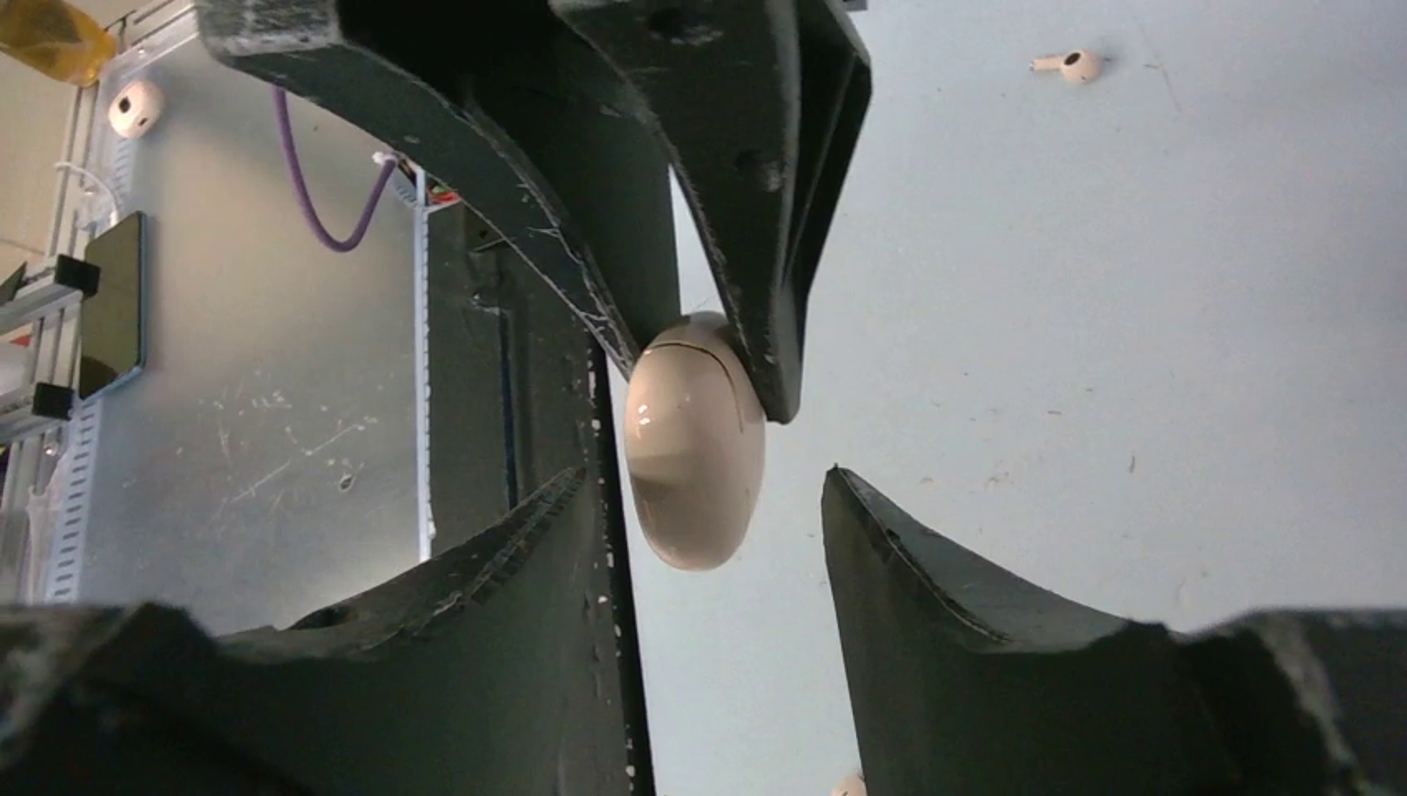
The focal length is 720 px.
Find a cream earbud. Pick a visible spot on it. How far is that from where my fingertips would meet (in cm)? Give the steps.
Where the fingertips would meet: at (706, 483), depth ≈ 14.9 cm
Cream earbud: at (1077, 65), depth ≈ 34.2 cm
Forward = object depth - fingertip depth = 34.2 - 14.9 = 19.3 cm
Right of the fingertips ≈ 17.9 cm
Down from the fingertips ≈ -18.0 cm
Distance = √(forward² + right² + down²) = √(19.3² + 17.9² + (-18.0)²) = 31.9 cm
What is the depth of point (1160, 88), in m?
0.33
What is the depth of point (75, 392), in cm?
59.4
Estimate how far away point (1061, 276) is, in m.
0.33
